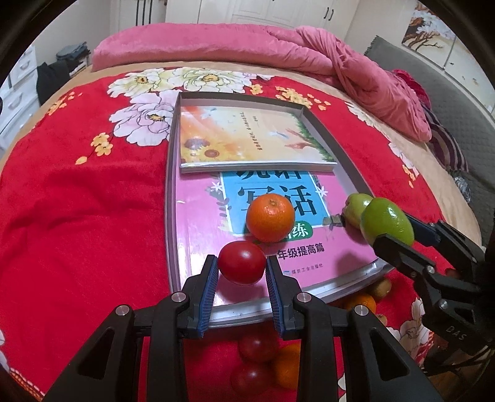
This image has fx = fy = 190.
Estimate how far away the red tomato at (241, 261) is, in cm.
11.9
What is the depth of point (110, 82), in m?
0.264
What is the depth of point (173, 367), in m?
0.041
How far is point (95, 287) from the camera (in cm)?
11.1
